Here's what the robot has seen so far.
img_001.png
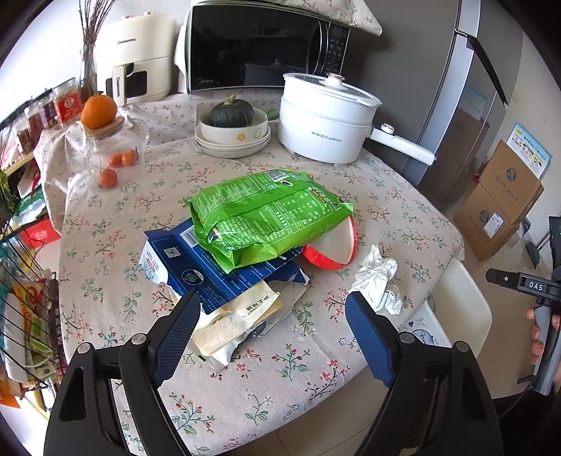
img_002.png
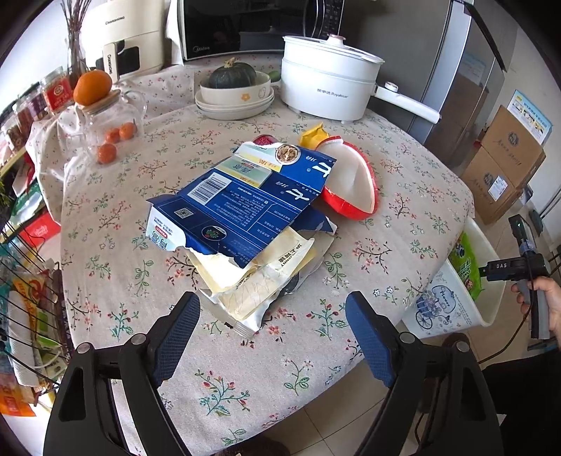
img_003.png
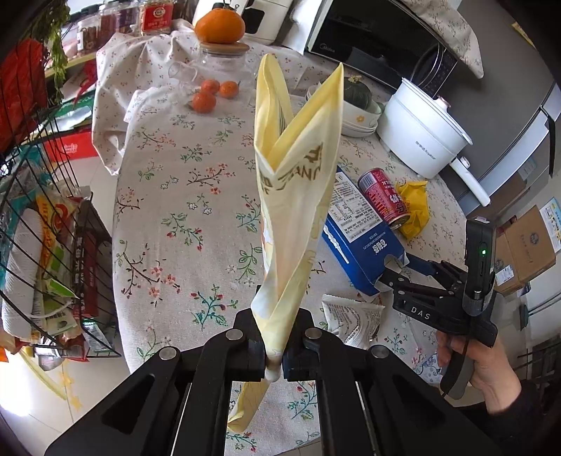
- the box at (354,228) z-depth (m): 0.238
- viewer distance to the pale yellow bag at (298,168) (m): 0.065
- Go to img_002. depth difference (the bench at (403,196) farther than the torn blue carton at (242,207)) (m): 0.094
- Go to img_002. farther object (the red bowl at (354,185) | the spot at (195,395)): red bowl at (354,185)
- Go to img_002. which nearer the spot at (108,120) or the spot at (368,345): spot at (368,345)
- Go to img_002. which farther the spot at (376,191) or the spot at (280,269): spot at (376,191)
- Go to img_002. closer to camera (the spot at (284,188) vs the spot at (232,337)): spot at (232,337)
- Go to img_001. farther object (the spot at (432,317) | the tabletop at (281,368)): spot at (432,317)
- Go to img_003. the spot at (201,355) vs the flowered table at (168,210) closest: spot at (201,355)
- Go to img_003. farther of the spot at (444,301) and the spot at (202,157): spot at (202,157)
